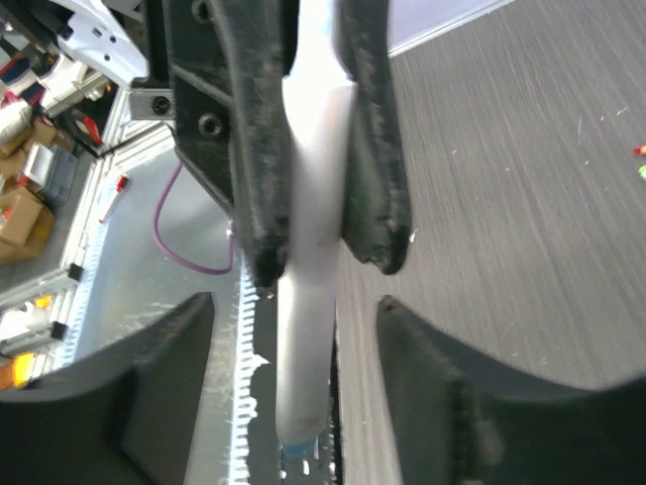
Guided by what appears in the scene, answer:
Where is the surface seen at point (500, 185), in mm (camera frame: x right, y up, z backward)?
(192, 62, -484)

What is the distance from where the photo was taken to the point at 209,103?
0.122m

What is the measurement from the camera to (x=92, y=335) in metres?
0.694

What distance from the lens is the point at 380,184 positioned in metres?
0.074

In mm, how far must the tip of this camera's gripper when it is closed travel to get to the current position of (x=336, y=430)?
337

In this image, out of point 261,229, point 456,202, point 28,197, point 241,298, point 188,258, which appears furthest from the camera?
point 28,197

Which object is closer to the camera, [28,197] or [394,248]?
[394,248]

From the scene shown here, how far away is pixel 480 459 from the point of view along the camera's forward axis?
5.8cm

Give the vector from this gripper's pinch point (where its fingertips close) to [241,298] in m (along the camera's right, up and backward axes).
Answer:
(-0.098, -0.055, -0.427)

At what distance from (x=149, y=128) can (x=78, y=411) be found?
3.250 feet

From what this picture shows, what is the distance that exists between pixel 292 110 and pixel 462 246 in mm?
425

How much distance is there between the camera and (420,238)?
0.499 meters

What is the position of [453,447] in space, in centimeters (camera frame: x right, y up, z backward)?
(2.0, -3.1, -6.7)

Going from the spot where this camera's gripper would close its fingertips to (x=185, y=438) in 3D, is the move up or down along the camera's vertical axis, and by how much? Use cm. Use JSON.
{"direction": "down", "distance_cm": 2.8}

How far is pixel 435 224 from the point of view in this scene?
0.498 meters

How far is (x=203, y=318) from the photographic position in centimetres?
12.2

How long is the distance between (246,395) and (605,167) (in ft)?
1.469

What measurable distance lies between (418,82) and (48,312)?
0.754 meters

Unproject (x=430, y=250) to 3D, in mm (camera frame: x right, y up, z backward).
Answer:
(117, -8, -486)

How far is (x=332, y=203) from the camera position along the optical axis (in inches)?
3.19

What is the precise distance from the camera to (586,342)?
376 millimetres

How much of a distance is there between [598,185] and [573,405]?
46.5 cm

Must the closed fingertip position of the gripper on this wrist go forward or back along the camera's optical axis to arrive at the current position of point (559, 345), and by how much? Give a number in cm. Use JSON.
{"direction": "forward", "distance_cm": 23.6}

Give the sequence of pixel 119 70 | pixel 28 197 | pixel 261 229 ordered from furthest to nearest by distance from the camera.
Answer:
pixel 28 197 → pixel 119 70 → pixel 261 229

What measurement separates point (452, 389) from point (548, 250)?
1.335 ft

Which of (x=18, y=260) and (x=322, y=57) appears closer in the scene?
(x=322, y=57)

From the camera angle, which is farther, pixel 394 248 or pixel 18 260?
pixel 18 260
